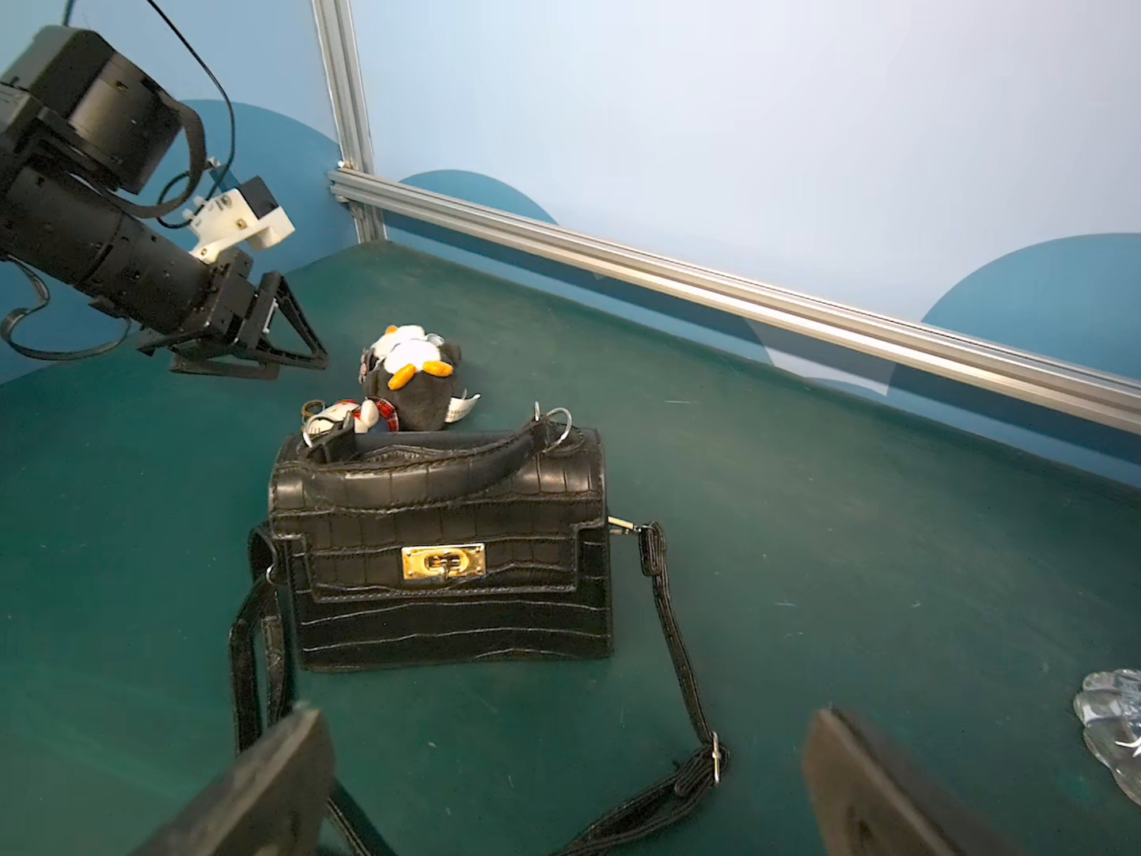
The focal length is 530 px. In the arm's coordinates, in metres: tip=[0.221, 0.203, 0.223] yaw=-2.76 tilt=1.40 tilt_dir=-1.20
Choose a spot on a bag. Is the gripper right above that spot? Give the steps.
Bag: pixel (433, 542)
Where the gripper would land: below the picture
Offset right in the picture ≈ -0.066 m
Offset up in the picture ≈ 0.161 m
Picture right, in the arm's axes = (cos(yaw), sin(yaw)) = (cos(-2.76), sin(-2.76)) = (-0.928, -0.372)
Picture up, in the arm's axes = (-sin(yaw), cos(yaw)) = (0.372, -0.928)
Move = offset right × picture right + offset up × picture up = -0.066 × (-0.928, -0.372) + 0.161 × (0.372, -0.928) = (0.121, -0.125) m
New position = tip + move = (0.221, 0.203) + (0.121, -0.125) = (0.342, 0.078) m
Distance to move = √(0.121² + (-0.125)²) = 0.174 m
Lined up (within 0.02 m)? 0.174 ≥ 0.02, so no
